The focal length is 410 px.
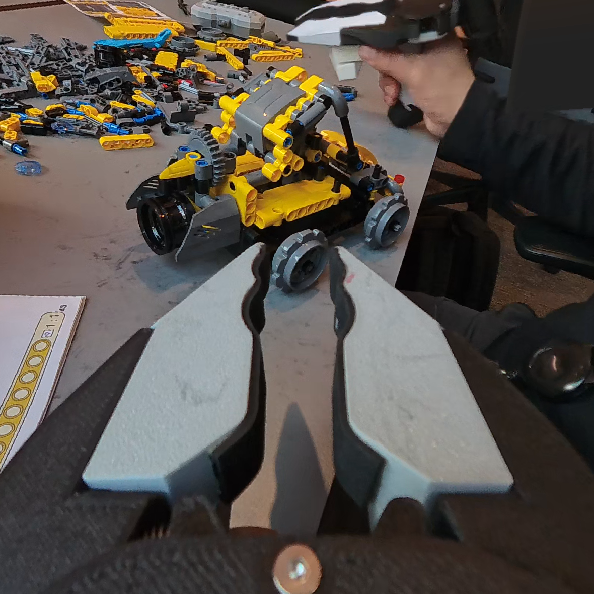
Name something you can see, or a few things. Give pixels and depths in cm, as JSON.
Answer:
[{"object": "grey table", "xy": [38, 223], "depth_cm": 24.5}]

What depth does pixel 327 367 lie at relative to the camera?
206 mm

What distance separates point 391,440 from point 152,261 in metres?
0.202

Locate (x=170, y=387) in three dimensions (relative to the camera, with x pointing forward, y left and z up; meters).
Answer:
(0.080, 0.025, -0.018)

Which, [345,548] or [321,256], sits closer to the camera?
[345,548]

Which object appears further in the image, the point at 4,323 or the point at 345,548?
the point at 4,323

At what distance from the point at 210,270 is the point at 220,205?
0.048m

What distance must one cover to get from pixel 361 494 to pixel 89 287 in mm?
191

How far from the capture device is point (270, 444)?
0.173 metres

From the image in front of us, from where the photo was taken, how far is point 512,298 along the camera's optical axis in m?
1.360

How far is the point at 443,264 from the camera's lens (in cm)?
78.5

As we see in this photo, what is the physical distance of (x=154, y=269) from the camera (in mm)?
234

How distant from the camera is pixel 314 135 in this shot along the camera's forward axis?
0.811 ft

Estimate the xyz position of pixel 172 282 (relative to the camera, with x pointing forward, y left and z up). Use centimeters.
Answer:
(22.9, 7.0, 0.9)

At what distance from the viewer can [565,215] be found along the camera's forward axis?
39.4cm

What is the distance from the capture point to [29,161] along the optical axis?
0.283 m

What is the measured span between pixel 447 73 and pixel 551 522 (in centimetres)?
42.8
